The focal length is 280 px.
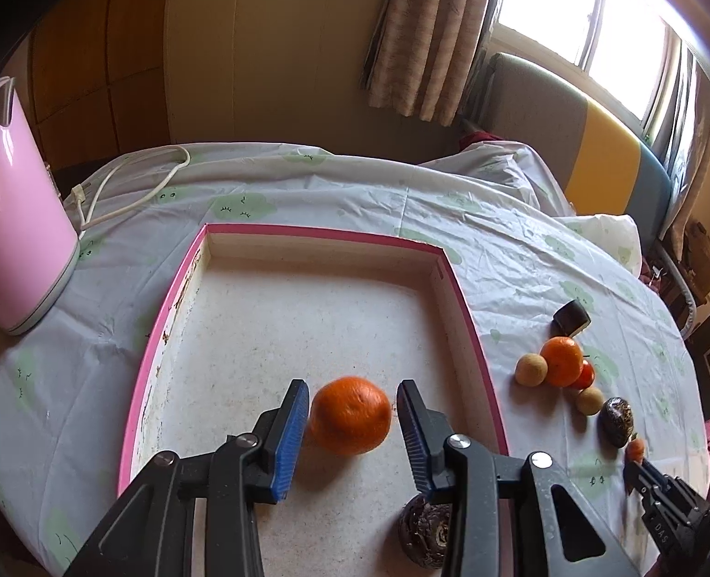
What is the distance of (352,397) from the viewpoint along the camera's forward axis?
0.384 ft

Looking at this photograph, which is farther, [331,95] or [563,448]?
[331,95]

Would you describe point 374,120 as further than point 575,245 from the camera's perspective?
Yes

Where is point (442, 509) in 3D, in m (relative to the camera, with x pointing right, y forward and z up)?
(0.041, 0.097, -0.101)

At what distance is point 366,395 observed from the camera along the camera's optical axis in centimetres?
11.9

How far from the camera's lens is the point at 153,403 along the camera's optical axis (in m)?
0.113

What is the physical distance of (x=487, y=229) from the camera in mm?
310

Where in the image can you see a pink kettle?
(22,220)

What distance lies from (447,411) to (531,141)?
1.013m

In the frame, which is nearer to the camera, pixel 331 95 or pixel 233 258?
pixel 233 258

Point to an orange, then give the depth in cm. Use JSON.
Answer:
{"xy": [350, 415], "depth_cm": 11.2}

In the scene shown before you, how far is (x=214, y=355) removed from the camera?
0.501ft

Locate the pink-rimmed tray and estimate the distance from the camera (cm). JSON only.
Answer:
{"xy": [469, 322], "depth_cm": 17.2}

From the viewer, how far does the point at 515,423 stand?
159mm

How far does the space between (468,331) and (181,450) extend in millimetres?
186

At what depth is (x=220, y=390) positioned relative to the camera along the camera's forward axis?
0.139 metres

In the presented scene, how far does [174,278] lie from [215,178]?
0.650ft

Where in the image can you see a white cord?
[148,197]

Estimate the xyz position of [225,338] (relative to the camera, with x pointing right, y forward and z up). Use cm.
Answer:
(-8.1, 16.2, -3.0)

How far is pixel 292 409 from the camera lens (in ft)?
0.314

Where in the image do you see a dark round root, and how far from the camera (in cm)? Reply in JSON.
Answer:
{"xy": [423, 529], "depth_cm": 9.0}

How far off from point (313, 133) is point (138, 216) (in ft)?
3.486
